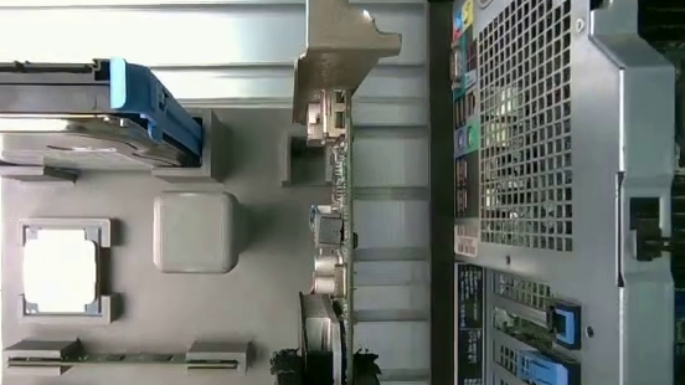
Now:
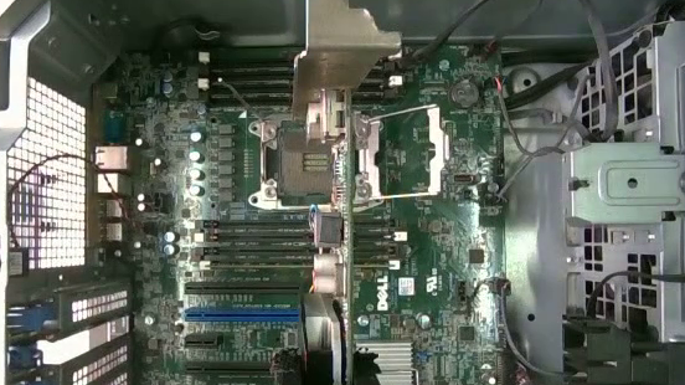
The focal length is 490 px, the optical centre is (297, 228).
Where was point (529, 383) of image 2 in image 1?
out of view
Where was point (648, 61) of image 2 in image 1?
out of view
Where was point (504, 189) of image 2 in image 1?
out of view
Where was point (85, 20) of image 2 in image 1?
out of view
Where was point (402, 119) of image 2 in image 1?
out of view
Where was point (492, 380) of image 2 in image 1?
out of view
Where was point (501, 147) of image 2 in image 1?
out of view
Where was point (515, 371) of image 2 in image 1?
out of view
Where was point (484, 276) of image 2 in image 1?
out of view
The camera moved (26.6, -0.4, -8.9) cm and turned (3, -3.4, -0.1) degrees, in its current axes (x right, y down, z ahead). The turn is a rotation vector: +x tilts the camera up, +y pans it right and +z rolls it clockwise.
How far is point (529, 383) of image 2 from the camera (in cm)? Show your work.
Same point in image 1: out of view, so can't triangulate
Depth by eye ≈ 36.5 cm
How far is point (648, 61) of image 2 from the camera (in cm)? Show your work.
Same point in image 1: out of view, so can't triangulate
Depth by eye ≈ 29.4 cm
